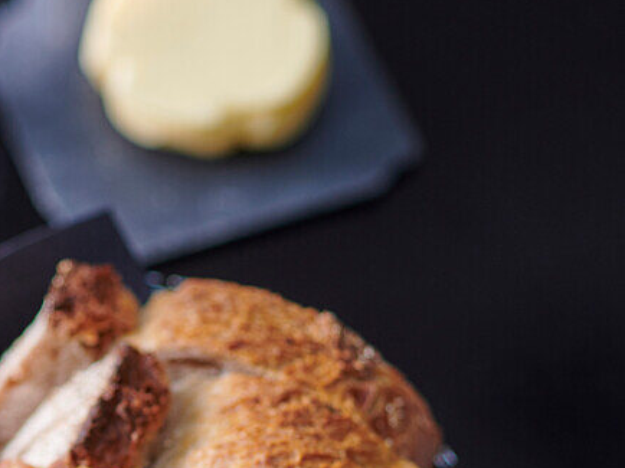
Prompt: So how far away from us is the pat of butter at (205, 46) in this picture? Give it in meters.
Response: 0.750

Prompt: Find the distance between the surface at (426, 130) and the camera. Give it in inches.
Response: 30.3

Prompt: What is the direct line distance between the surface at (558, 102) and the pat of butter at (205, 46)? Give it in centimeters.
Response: 10.1

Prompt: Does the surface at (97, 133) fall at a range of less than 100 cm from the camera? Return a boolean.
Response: true

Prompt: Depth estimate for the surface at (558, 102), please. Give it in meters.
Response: 0.782

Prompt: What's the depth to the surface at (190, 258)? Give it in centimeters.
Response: 74.0

